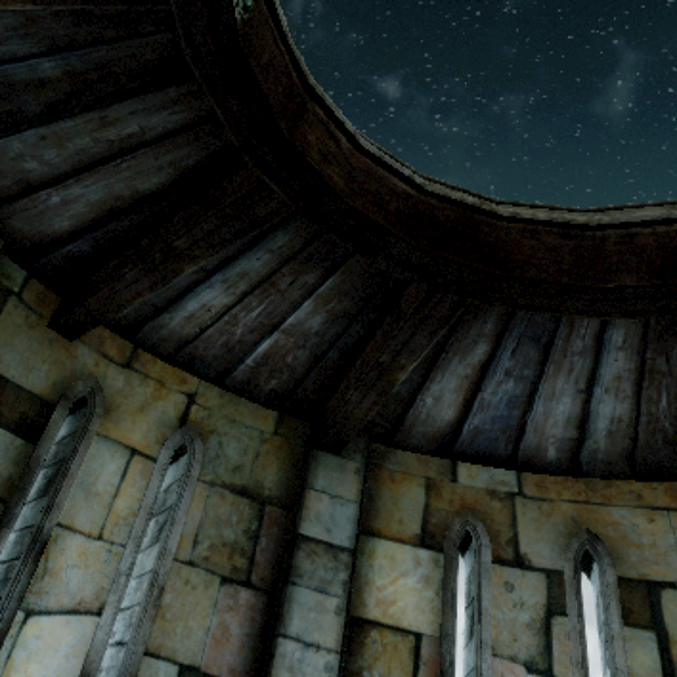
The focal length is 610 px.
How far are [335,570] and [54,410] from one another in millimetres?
2491

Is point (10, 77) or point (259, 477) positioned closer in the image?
point (10, 77)

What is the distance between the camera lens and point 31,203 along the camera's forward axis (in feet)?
12.5

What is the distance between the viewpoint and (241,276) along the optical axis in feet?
13.5

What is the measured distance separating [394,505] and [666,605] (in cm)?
203

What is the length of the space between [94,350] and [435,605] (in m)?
3.36

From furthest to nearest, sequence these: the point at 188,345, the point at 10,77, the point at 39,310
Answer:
the point at 188,345 → the point at 39,310 → the point at 10,77

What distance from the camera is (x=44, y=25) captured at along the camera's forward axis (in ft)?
8.97

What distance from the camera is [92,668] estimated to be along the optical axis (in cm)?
406

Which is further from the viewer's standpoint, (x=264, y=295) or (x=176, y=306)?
(x=176, y=306)

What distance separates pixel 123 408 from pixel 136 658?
1.74 metres

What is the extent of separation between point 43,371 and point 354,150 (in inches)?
114

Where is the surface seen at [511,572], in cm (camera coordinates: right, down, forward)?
(133, 183, 530)

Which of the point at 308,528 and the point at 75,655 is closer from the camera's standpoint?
the point at 75,655

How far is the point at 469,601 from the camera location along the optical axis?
544 cm

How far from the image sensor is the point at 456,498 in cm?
564

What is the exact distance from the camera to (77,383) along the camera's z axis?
4594mm

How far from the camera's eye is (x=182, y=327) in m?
4.75

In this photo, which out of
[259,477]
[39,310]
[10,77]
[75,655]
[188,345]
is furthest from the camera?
[259,477]

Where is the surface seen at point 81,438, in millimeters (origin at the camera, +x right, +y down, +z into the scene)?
(-1961, 747, 4524)

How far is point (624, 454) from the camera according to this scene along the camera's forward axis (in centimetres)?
522

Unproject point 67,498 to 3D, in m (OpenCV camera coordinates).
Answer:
(-1.97, 1.14, 4.35)

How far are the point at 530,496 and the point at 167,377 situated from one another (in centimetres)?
328
